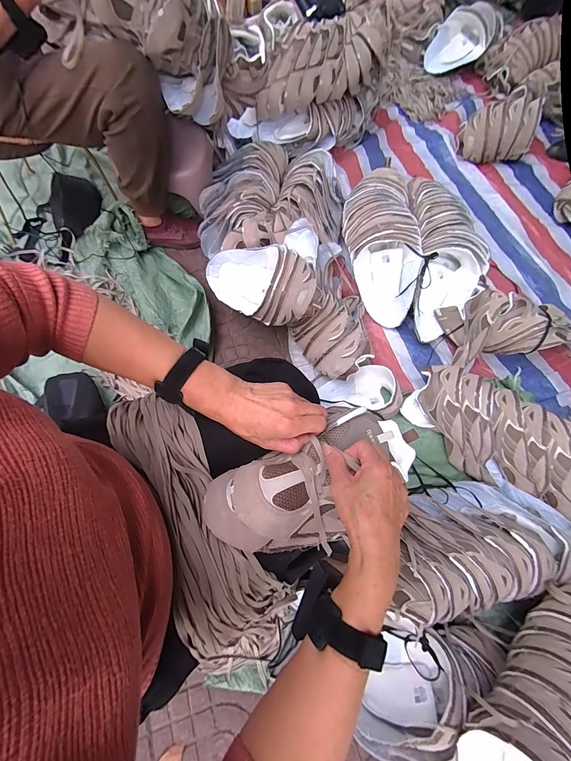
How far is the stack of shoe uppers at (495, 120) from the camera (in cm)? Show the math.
Opposite edges: (457, 151), (542, 106)
Actual size ≈ 32.4 cm
Size in pixels = √((542 - 457)² + (151 - 106)²) = 96 px
Focal length ≈ 320 px
Distance from the camera = focal length · actual size / size in pixels = 320 · 32.4 / 96 = 108.0 cm
